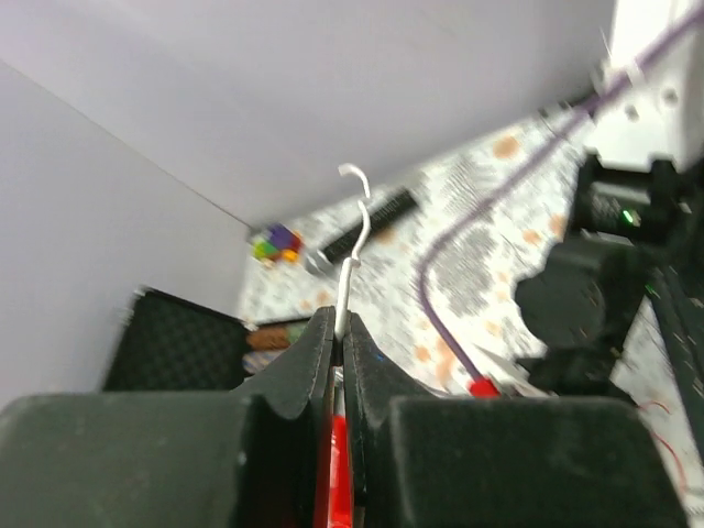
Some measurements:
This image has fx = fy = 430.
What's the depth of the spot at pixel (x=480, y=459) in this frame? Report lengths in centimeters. 3.1 centimeters
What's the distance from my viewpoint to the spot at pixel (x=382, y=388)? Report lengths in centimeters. 8.1 centimeters
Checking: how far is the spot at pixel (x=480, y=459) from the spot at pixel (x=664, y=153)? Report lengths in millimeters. 339 millimeters
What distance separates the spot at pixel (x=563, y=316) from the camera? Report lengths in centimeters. 29.1 centimeters
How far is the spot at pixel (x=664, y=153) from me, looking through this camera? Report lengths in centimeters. 28.5 centimeters
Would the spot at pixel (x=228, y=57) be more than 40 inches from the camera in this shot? no
